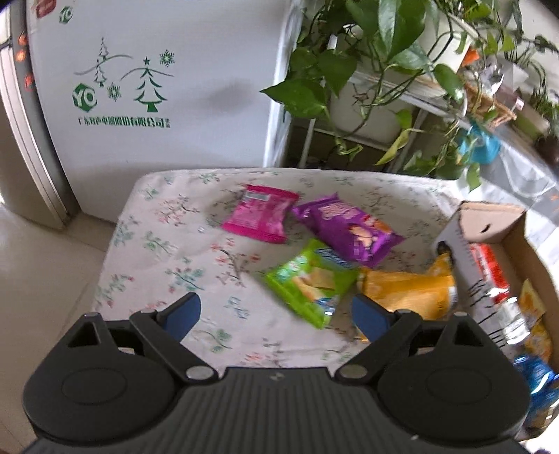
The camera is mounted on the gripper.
the purple bag at column 349, row 232 camera distance (inches): 10.1
the yellow bag at column 409, row 295 or the white fridge at column 157, row 87 farther away: white fridge
the red pack at column 489, row 269 depth (from camera) (inches): 9.7
the green bag at column 311, row 279 distance from viewpoint (inches): 9.6
true distance the white fridge at column 157, row 87 to the green bag at column 311, row 279 (inches): 12.8
